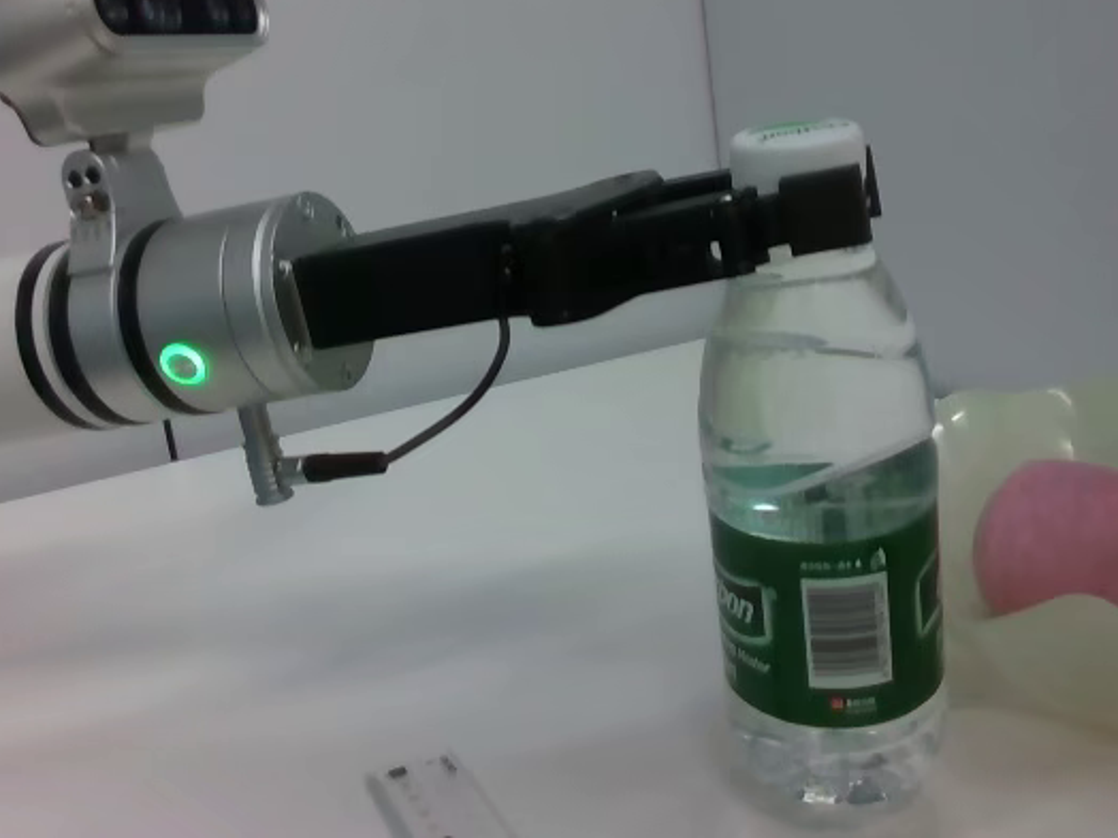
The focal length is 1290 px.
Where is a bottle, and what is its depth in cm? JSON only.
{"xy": [813, 399], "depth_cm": 32.5}
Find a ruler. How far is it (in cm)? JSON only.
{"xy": [429, 796], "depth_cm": 38.4}
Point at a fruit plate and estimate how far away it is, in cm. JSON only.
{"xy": [1069, 657], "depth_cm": 37.9}
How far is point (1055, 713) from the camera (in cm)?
38.8
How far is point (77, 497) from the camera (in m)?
0.680
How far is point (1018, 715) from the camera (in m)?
0.390
